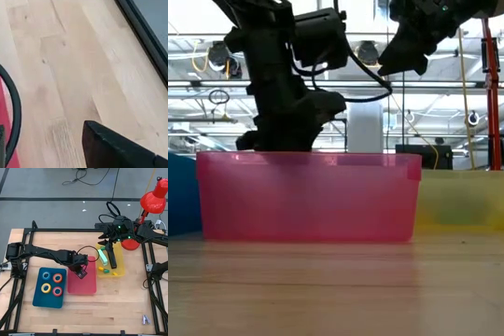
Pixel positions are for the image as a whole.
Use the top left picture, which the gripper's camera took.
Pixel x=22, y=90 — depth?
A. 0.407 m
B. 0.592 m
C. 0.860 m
A
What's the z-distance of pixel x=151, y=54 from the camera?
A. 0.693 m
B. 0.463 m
B
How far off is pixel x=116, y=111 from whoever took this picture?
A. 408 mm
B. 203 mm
A
